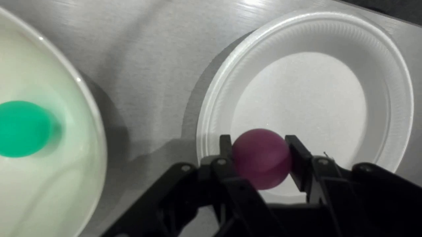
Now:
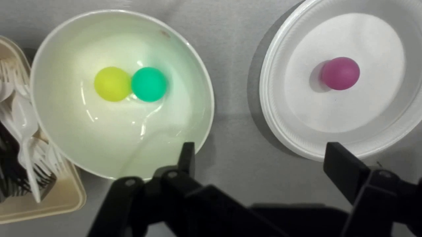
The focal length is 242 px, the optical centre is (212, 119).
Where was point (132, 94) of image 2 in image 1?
out of view
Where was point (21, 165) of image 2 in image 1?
out of view
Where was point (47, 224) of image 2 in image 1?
out of view
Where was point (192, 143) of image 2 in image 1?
on the gripper
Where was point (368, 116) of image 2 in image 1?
hidden
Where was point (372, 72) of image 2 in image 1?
[330, 123]
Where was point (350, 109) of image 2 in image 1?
hidden
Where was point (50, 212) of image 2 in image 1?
out of view
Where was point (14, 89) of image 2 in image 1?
out of view
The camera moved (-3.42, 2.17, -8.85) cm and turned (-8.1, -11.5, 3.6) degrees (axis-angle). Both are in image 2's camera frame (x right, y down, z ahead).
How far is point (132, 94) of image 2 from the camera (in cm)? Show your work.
Same point in image 1: out of view, so can't triangulate
Depth: about 29.6 cm
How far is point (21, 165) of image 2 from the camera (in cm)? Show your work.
Same point in image 1: out of view, so can't triangulate
Depth: about 31.1 cm
